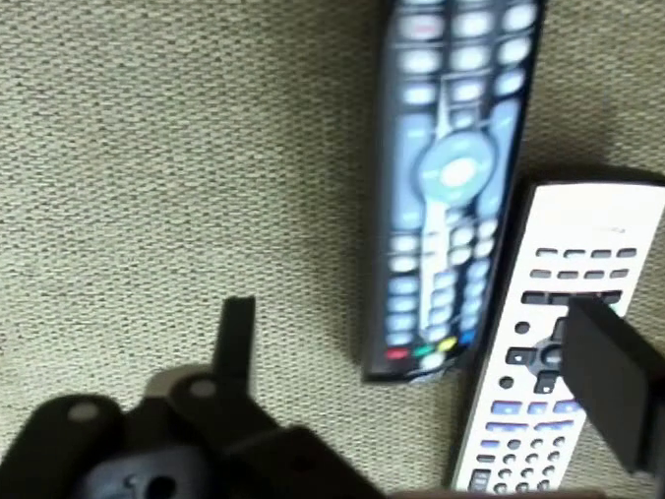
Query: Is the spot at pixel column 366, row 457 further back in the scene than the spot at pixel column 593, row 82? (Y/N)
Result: Y
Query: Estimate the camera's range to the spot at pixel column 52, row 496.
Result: About 0.092 metres
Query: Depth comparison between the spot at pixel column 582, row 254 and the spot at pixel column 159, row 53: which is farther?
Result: The spot at pixel column 582, row 254
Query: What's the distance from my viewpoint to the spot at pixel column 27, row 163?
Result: About 0.249 metres
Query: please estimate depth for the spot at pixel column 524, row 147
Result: About 0.272 metres
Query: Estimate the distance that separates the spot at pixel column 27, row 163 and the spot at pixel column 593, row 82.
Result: About 0.204 metres
